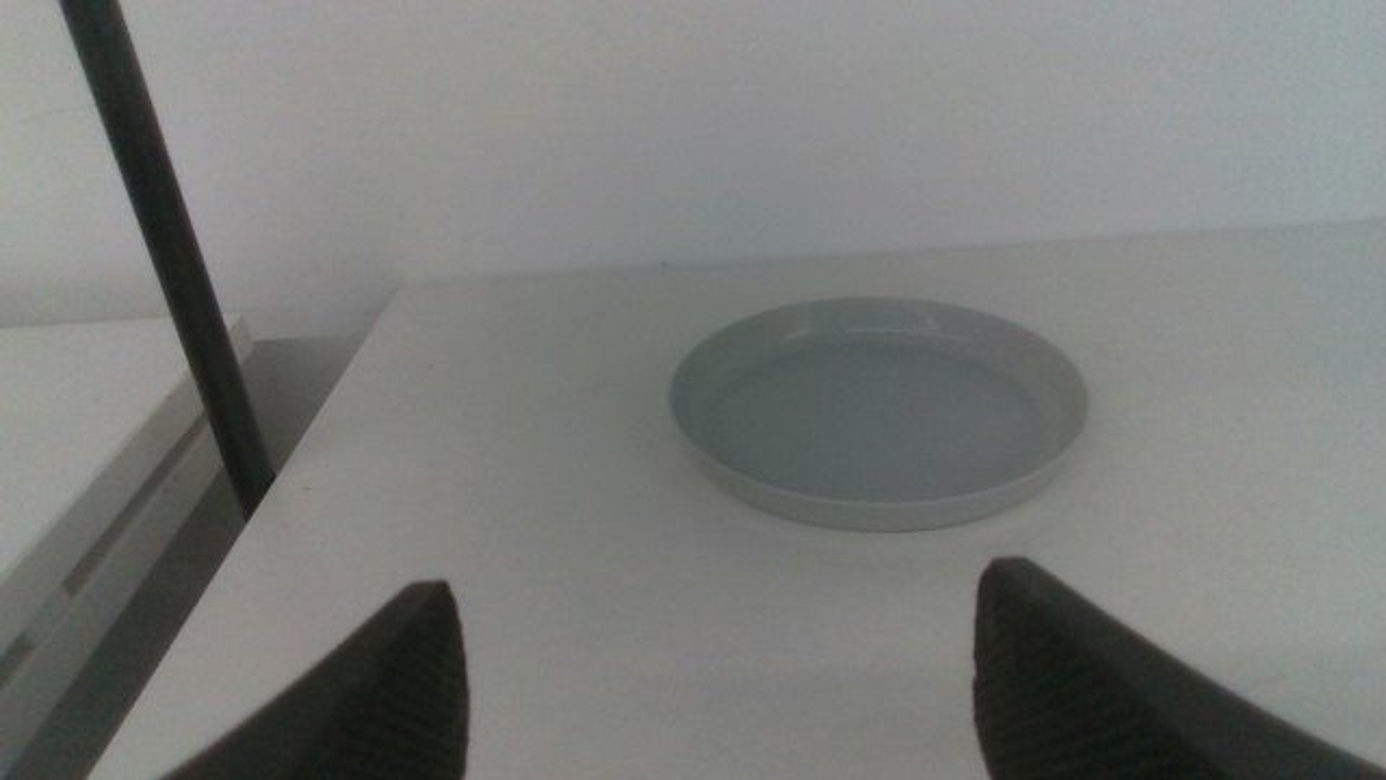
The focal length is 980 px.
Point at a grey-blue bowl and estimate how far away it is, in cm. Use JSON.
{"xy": [880, 408], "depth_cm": 46.2}
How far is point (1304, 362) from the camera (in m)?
0.474
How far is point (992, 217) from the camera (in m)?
0.618
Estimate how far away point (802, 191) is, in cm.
61.3
